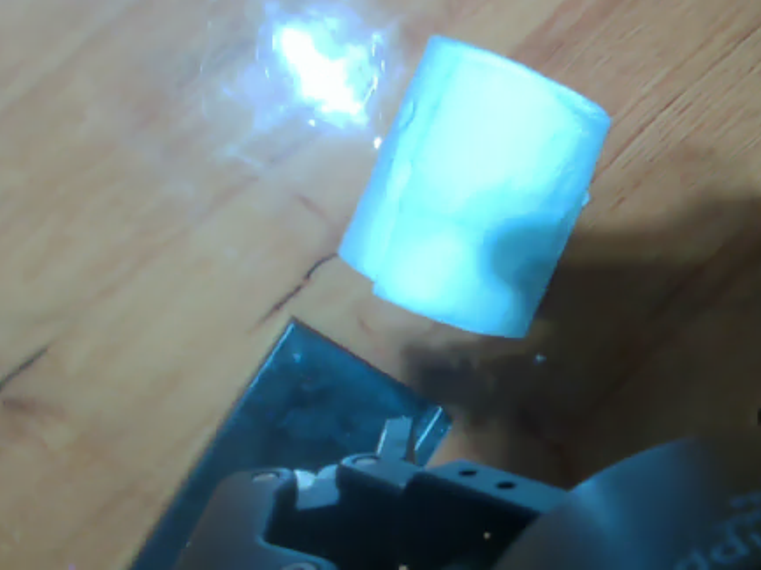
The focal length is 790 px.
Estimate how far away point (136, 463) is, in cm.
42.2
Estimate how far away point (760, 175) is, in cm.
42.8
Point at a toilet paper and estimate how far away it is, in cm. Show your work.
Pixel: (473, 194)
Edge pixels: (420, 313), (529, 69)
Span in pixels = √((529 - 420)² + (313 - 69)²) = 267 px
Real span ≈ 10.8 cm
Distance from the camera = focal length · real span / span in pixels = 790 · 10.8 / 267 = 32.0 cm
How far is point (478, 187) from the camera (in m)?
0.323
